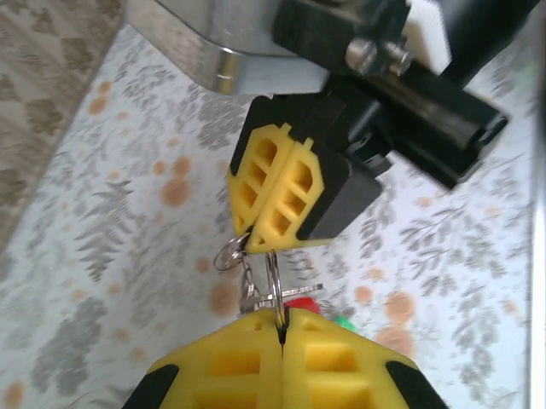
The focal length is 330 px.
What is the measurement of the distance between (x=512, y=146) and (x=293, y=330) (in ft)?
1.333

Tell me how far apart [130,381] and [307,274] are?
248mm

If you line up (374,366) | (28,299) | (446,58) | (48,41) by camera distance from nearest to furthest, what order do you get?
(374,366), (446,58), (28,299), (48,41)

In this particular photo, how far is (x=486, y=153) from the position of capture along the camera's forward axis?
0.109 metres

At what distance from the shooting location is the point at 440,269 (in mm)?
346

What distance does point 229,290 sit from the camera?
0.401 meters

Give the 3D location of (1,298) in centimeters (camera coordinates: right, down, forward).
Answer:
(-41.1, 14.0, 49.3)

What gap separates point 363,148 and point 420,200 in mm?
287

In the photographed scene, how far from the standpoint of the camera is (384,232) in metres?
0.376

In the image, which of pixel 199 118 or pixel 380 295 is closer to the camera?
pixel 380 295

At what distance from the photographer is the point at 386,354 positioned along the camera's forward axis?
0.067 meters

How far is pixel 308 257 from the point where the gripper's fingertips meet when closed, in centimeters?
29.9

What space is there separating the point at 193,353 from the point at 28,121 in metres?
0.671

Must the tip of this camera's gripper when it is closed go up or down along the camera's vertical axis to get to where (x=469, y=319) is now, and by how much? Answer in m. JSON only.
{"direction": "down", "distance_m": 0.079}

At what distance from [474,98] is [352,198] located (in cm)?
5.3

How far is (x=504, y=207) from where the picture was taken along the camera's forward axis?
0.351m

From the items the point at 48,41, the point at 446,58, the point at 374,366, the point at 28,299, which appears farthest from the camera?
the point at 48,41

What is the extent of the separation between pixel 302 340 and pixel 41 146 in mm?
689

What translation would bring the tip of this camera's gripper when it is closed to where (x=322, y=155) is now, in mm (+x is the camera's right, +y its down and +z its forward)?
(14, -52, 23)

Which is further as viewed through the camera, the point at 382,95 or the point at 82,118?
the point at 82,118

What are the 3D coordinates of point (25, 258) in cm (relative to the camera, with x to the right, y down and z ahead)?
(-38.9, 8.3, 50.9)

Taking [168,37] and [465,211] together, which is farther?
[465,211]

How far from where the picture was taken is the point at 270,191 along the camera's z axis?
13.6 centimetres

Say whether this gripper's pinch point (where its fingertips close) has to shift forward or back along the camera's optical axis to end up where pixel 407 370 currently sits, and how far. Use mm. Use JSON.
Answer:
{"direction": "back", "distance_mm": 33}

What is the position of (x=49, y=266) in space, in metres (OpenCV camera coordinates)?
(-0.337, 0.091, 0.491)

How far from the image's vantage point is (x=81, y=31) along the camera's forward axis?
2.079 feet

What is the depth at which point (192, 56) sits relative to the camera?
0.211ft
